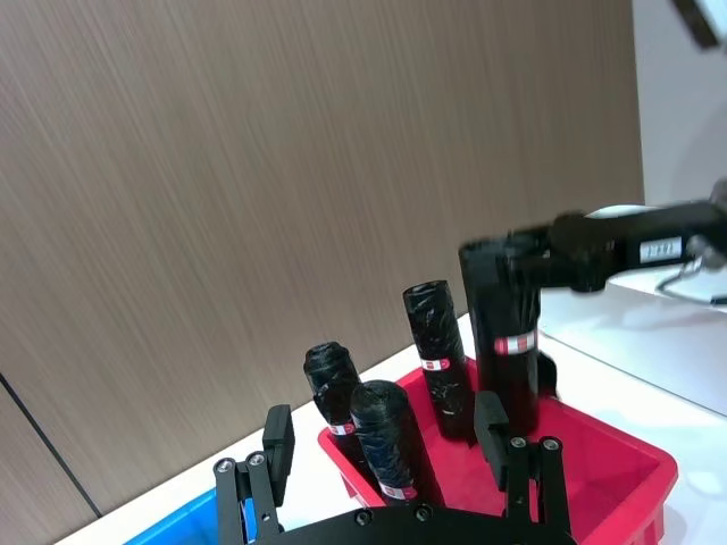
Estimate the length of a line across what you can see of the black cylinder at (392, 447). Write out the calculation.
Actual size ≈ 4.1 cm
Endpoints: (366, 457), (421, 437)
Size in pixels = √((421 - 366)² + (457 - 437)²) = 59 px
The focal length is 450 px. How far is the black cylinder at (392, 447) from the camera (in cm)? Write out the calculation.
Distance = focal length × actual size / size in pixels = 450 × 4.1 / 59 = 31.3 cm
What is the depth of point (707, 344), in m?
0.375
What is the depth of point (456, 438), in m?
0.457
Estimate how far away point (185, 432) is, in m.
0.541
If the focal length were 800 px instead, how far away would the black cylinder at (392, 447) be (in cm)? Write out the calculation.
Distance = focal length × actual size / size in pixels = 800 × 4.1 / 59 = 55.6 cm
